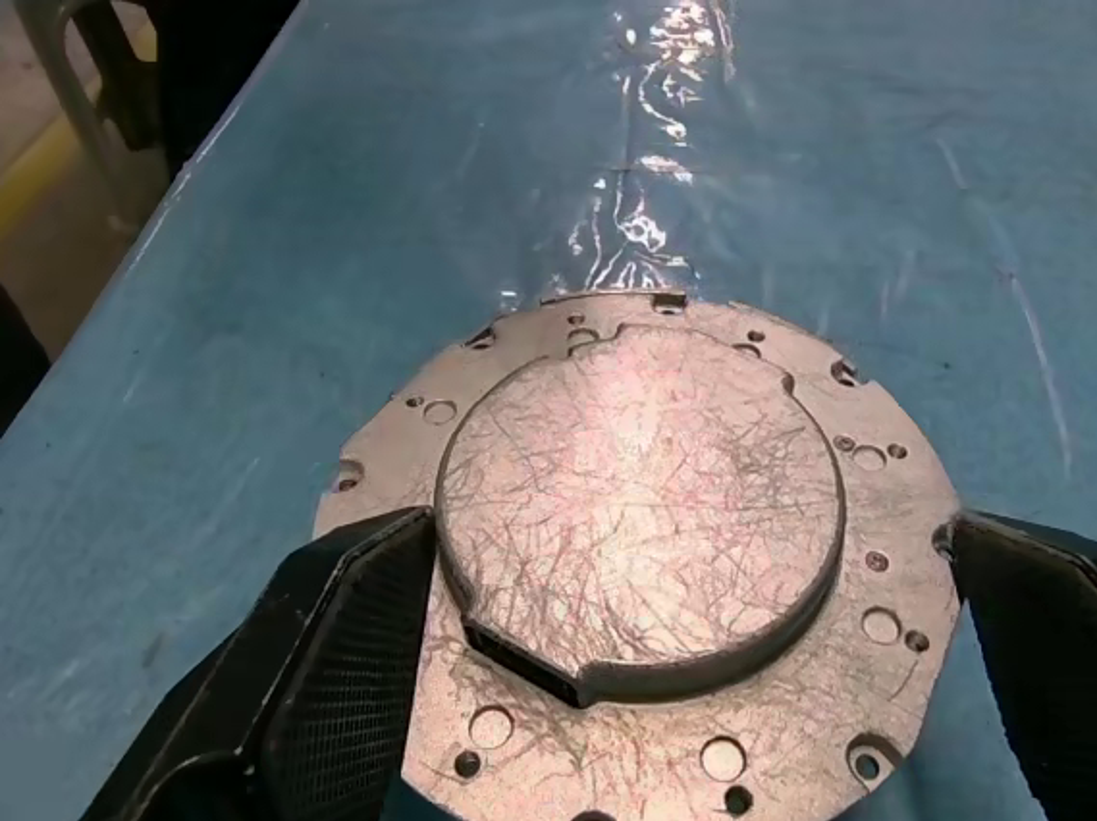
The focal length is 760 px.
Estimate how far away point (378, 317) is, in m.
0.194
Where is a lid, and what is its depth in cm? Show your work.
Pixel: (644, 559)
Edge pixels: (420, 657), (944, 474)
Size in the image = √((944 - 420)² + (657 - 474)²) = 555 px
True size ≈ 7.8 cm
Depth = focal length × true size / size in the image = 760 × 7.8 / 555 = 10.7 cm
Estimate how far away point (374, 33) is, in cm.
28.9
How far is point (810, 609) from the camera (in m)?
0.098
